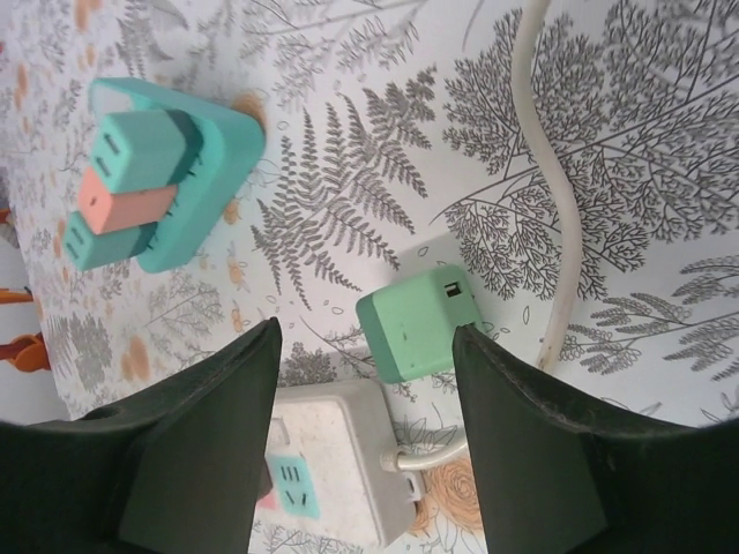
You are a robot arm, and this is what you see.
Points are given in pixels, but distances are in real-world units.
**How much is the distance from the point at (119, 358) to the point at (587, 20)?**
~51.9 cm

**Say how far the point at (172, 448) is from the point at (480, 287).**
~14.5 cm

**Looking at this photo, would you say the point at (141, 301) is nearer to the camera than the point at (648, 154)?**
nope

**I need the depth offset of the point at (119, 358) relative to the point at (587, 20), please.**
~34.3 cm

